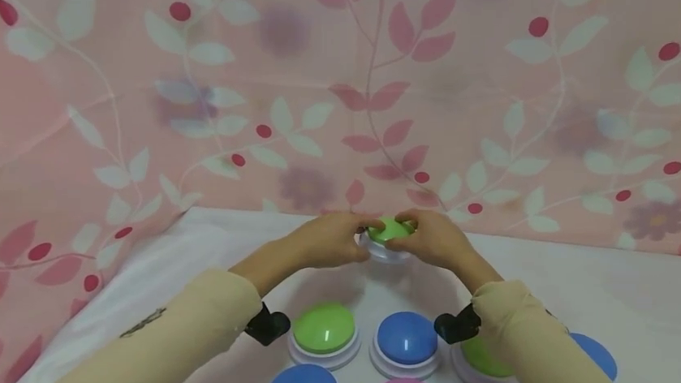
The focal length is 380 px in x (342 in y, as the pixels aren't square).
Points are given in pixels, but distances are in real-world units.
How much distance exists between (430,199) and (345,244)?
0.242 metres

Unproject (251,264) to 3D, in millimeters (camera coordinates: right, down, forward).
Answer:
(-81, 75, 371)

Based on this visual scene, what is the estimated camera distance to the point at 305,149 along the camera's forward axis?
60.6 centimetres

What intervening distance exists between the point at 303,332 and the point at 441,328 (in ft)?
0.572

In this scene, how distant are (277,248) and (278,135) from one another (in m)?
0.270

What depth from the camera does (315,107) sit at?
0.559 metres

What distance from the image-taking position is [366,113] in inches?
21.44

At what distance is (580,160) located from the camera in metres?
0.522

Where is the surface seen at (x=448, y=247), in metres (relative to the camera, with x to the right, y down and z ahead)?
(0.120, 0.070, 0.413)

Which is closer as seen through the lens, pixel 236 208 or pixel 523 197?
pixel 523 197

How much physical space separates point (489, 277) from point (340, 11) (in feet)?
1.278

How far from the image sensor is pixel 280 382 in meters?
0.399

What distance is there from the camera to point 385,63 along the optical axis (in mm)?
492

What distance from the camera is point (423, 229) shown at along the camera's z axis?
45.6cm

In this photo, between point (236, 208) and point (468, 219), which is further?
point (236, 208)

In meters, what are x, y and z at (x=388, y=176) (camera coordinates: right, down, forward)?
(0.078, -0.026, 0.607)

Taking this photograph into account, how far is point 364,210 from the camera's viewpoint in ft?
2.141

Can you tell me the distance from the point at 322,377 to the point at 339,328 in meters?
0.078

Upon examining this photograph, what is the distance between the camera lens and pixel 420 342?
1.466 ft

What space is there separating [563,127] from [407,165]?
233 millimetres
